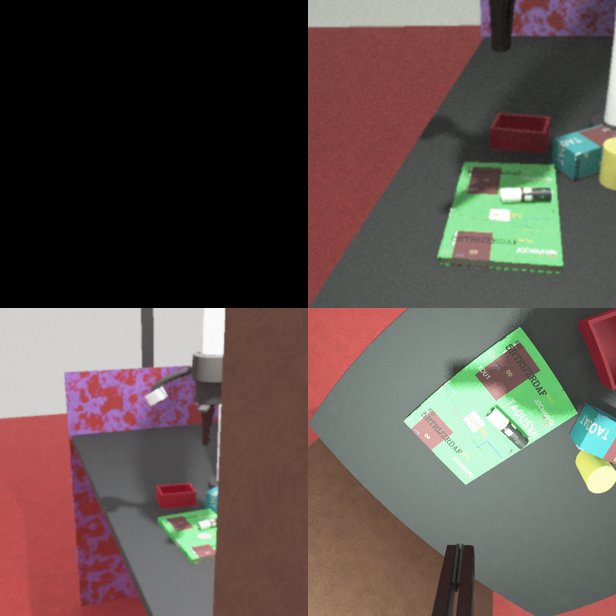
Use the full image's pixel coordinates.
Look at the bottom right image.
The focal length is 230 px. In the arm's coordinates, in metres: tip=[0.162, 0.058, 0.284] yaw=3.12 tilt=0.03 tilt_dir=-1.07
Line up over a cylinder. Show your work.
Cylinder: pixel (596, 472)
Where the gripper would land: (481, 418)
Gap right in the picture ≈ 0.157 m
Gap up in the picture ≈ -0.054 m
Picture right, in the arm's axes = (cos(yaw), sin(yaw)) = (cos(3.12), sin(3.12)) = (-1.000, 0.022)
Picture up, in the arm's axes = (-sin(yaw), cos(yaw)) = (-0.022, -1.000)
Move = gap right * picture right + gap up * picture up = 0.157 * (-1.000, 0.022) + (-0.054) * (-0.022, -1.000) = (-0.156, 0.057) m
Goal = tip + move = (0.162, 0.058) + (-0.156, 0.057) = (0.006, 0.115) m
Distance to move = sqrt((-0.156)^2 + 0.057^2) = 0.166 m
Lined up before moving (within 0.02 m)? 0.166 >= 0.02, so no
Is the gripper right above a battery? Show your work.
Battery: pixel (507, 428)
Where the gripper would land: (481, 418)
Gap right in the picture ≈ 0.034 m
Gap up in the picture ≈ -0.006 m
Picture right, in the arm's axes = (cos(yaw), sin(yaw)) = (cos(3.12), sin(3.12)) = (-1.000, 0.022)
Picture up, in the arm's axes = (-sin(yaw), cos(yaw)) = (-0.022, -1.000)
Move = gap right * picture right + gap up * picture up = 0.034 * (-1.000, 0.022) + (-0.006) * (-0.022, -1.000) = (-0.034, 0.007) m
Goal = tip + move = (0.162, 0.058) + (-0.034, 0.007) = (0.128, 0.065) m
Distance to move = sqrt((-0.034)^2 + 0.007^2) = 0.035 m
Lined up (within 0.02 m)? 0.035 >= 0.02, so no
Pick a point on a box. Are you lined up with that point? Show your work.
Box: pixel (606, 436)
Where the gripper would land: (481, 418)
Gap right in the picture ≈ 0.163 m
Gap up in the picture ≈ -0.004 m
Picture right, in the arm's axes = (cos(yaw), sin(yaw)) = (cos(3.12), sin(3.12)) = (-1.000, 0.022)
Picture up, in the arm's axes = (-sin(yaw), cos(yaw)) = (-0.022, -1.000)
Move = gap right * picture right + gap up * picture up = 0.163 * (-1.000, 0.022) + (-0.004) * (-0.022, -1.000) = (-0.163, 0.008) m
Goal = tip + move = (0.162, 0.058) + (-0.163, 0.008) = (-0.001, 0.066) m
Distance to move = sqrt((-0.163)^2 + 0.008^2) = 0.163 m
Lined up (within 0.02 m)? 0.163 >= 0.02, so no
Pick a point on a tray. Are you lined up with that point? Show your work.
Tray: pixel (615, 347)
Where the gripper would land: (481, 418)
Gap right in the picture ≈ 0.181 m
Gap up in the picture ≈ 0.110 m
Picture right, in the arm's axes = (cos(yaw), sin(yaw)) = (cos(3.12), sin(3.12)) = (-1.000, 0.022)
Picture up, in the arm's axes = (-sin(yaw), cos(yaw)) = (-0.022, -1.000)
Move = gap right * picture right + gap up * picture up = 0.181 * (-1.000, 0.022) + 0.110 * (-0.022, -1.000) = (-0.183, -0.106) m
Goal = tip + move = (0.162, 0.058) + (-0.183, -0.106) = (-0.021, -0.048) m
Distance to move = sqrt((-0.183)^2 + (-0.106)^2) = 0.211 m
Lined up (within 0.02 m)? 0.211 >= 0.02, so no
